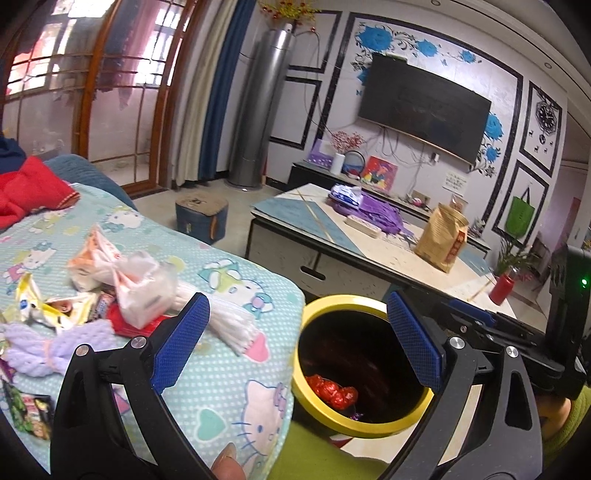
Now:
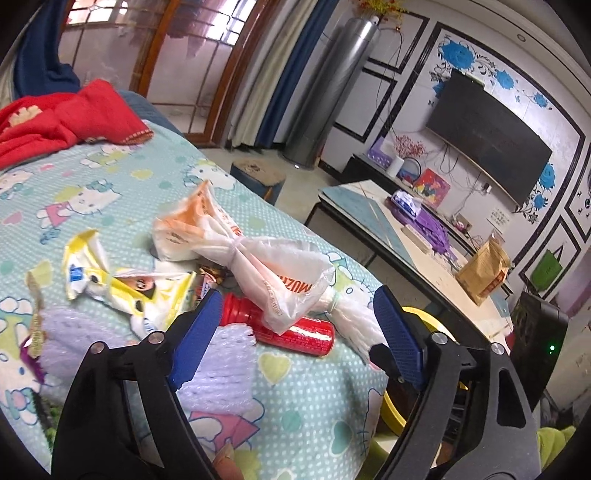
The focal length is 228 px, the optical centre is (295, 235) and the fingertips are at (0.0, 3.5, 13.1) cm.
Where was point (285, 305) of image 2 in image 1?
[122, 301]
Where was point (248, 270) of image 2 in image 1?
[115, 282]
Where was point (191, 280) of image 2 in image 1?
[92, 299]
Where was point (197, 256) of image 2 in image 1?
[99, 282]
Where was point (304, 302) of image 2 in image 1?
[134, 295]
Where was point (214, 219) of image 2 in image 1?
[101, 252]
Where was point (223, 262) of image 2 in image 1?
[111, 282]
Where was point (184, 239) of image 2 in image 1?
[87, 271]
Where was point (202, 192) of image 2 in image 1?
[92, 233]
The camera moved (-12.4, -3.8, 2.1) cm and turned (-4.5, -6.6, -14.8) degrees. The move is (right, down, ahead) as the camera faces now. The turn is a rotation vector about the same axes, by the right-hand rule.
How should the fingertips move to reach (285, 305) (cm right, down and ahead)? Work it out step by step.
Same point in image 1: (122, 301)
Lens distortion: too large to triangulate
Depth ≈ 13.9 cm
Right of the camera ≈ -0.6 cm
Down from the camera ≈ 4.5 cm
Offset = (right, down, depth) - fingertips = (-0.6, 4.5, 13.9) - (0.0, 3.5, 13.1) = (-0.6, 1.0, 0.8) cm
Would the fingertips close on that exact spot? maybe
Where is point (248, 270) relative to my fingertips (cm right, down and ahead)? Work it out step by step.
Same point in image 1: (115, 282)
Lens distortion: too large to triangulate
Depth ≈ 16.7 cm
Right of the camera = (x - centre x) · depth / focal length = (248 - 295) · 16.7 / 228 = -3.4 cm
Down from the camera = (y - centre y) · depth / focal length = (270 - 235) · 16.7 / 228 = 2.6 cm
Offset = (right, down, depth) - fingertips = (-3.4, 2.6, 16.7) - (0.0, 3.5, 13.1) = (-3.4, -0.9, 3.6) cm
Would the fingertips close on that exact spot? no
